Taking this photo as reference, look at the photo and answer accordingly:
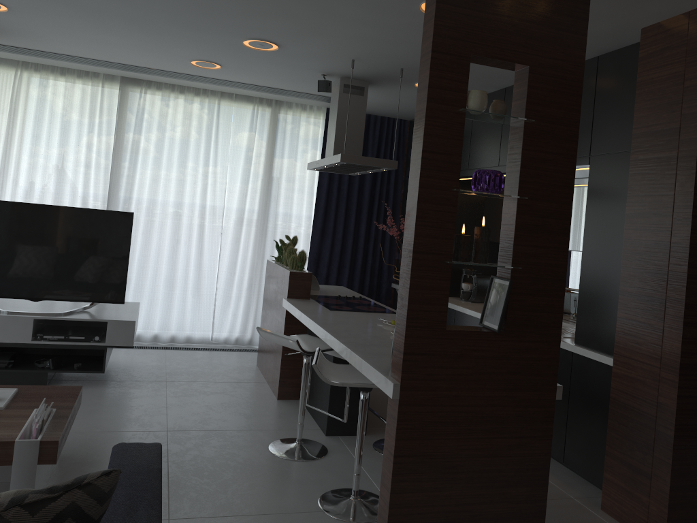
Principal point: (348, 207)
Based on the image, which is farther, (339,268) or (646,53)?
(339,268)

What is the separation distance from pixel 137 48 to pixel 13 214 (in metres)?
1.53

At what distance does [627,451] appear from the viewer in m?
3.02

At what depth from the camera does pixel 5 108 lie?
5561 millimetres

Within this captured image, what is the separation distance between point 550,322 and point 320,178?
4.03m

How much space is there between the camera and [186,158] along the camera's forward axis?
5975mm

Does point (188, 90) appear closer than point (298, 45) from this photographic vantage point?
No

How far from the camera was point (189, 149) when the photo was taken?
6028mm

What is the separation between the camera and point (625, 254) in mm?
3163

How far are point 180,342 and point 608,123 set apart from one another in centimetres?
440

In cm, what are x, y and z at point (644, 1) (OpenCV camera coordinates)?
(141, -98, 286)

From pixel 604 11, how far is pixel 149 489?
2910 mm

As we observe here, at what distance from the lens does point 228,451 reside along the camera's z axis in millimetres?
3438

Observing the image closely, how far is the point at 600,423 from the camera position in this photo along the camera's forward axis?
3404 millimetres

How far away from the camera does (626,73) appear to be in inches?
137

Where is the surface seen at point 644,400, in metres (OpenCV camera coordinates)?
(1.45, 0.95, 2.95)

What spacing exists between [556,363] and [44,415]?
2.27m

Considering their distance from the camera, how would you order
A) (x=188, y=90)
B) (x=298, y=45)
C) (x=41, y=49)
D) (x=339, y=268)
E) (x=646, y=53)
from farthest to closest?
(x=339, y=268) → (x=188, y=90) → (x=41, y=49) → (x=298, y=45) → (x=646, y=53)

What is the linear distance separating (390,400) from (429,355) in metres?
0.25

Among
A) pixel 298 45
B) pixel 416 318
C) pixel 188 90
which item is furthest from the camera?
pixel 188 90

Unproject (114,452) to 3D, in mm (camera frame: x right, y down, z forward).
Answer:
(-814, 849, 2086)

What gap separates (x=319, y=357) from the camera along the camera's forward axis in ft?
9.82

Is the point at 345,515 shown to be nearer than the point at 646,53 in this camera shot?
Yes
